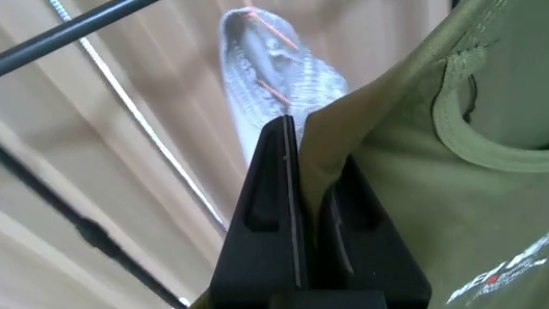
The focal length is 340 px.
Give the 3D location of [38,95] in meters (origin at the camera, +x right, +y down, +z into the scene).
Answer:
(-0.432, -0.109, 0.609)

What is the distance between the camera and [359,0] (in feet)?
2.237

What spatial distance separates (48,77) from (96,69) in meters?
0.081

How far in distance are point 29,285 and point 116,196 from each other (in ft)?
1.276

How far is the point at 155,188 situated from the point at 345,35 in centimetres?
56.9

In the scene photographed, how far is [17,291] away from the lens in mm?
903

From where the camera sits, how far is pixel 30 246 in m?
0.823

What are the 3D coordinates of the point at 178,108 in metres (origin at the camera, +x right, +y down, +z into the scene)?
(-0.208, -0.100, 0.725)

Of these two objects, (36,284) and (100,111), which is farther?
(36,284)

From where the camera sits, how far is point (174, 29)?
2.017 ft

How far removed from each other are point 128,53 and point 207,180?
0.374 meters

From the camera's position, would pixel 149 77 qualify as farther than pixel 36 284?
No

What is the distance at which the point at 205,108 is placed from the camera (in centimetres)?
74.4

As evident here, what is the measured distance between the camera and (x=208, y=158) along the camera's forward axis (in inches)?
32.84

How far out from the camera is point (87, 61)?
0.599 metres

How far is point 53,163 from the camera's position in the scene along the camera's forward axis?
2.277 feet

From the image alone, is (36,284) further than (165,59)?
Yes

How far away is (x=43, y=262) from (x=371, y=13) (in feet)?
3.303

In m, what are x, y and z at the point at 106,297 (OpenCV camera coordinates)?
(-0.512, 0.434, 1.033)

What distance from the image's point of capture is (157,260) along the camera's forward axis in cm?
99.3

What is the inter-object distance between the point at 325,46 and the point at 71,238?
77.2 cm
